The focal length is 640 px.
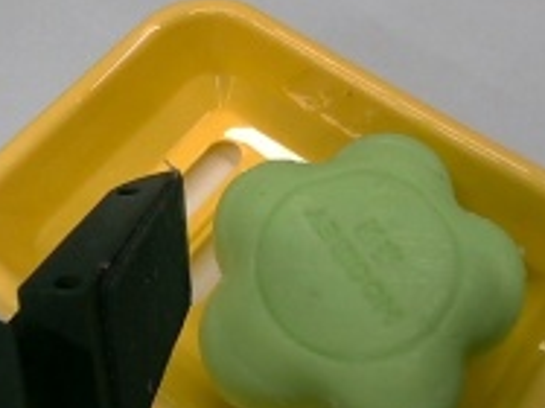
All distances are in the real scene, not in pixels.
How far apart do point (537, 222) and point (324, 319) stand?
0.056 m

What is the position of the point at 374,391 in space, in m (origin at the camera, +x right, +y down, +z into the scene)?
(0.018, 0.032, 0.108)

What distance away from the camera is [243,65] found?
171 mm

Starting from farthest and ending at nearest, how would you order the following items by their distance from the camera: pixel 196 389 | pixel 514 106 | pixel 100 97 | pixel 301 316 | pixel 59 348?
pixel 514 106 > pixel 100 97 > pixel 196 389 > pixel 301 316 > pixel 59 348

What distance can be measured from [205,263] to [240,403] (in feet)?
0.172

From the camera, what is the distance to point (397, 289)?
114 millimetres

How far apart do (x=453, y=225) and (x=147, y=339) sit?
0.063 m

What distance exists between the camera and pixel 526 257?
13.9 centimetres

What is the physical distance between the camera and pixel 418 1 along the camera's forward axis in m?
0.204

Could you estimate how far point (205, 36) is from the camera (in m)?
0.168

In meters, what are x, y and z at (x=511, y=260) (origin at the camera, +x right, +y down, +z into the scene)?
(0.046, 0.011, 0.118)

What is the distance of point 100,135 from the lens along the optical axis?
0.163m

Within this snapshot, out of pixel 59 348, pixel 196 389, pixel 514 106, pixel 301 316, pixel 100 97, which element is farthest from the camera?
pixel 514 106

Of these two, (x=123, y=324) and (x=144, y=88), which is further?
(x=144, y=88)

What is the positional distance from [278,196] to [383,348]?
3.6cm

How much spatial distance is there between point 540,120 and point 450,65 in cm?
3.2

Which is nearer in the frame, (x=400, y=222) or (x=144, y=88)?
(x=400, y=222)

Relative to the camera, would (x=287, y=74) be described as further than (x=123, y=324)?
Yes

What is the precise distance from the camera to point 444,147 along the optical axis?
140 millimetres

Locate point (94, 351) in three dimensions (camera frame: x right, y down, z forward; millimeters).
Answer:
(-19, 16, 70)

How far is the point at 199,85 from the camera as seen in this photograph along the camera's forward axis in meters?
0.177

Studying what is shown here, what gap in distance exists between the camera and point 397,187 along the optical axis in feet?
0.405
